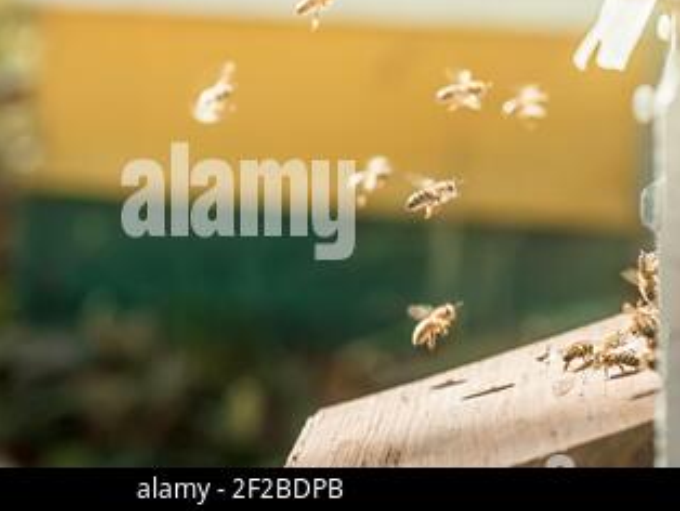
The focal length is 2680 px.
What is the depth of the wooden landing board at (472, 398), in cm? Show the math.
Edge pixels: (301, 428), (655, 428)
Physical size ≈ 8.9 cm
Size in pixels = 655 − 301 = 354 px
Depth = focal length × physical size / size in pixels = 2680 × 8.9 / 354 = 67.4 cm
